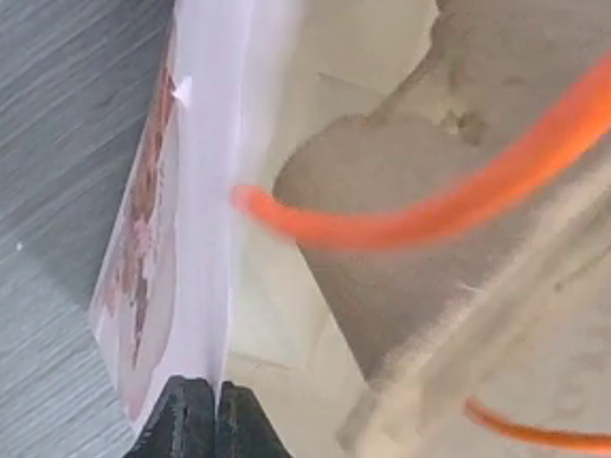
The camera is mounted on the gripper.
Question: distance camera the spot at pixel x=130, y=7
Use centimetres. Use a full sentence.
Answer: The z-distance from the camera to the spot at pixel x=130, y=7 is 37.8cm.

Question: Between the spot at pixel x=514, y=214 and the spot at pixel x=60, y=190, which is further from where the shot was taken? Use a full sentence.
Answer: Comparing the spot at pixel x=60, y=190 with the spot at pixel x=514, y=214, the object at greater depth is the spot at pixel x=60, y=190.

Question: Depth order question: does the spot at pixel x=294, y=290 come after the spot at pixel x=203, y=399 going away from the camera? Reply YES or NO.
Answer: YES

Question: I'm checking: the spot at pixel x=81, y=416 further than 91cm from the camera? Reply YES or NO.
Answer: NO

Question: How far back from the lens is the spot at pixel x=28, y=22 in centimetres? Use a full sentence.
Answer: Seen from the camera, the spot at pixel x=28, y=22 lies at a depth of 36.8cm.

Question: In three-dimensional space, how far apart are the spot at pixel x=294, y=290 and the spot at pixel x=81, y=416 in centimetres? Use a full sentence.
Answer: The distance of the spot at pixel x=294, y=290 from the spot at pixel x=81, y=416 is about 12.0cm.

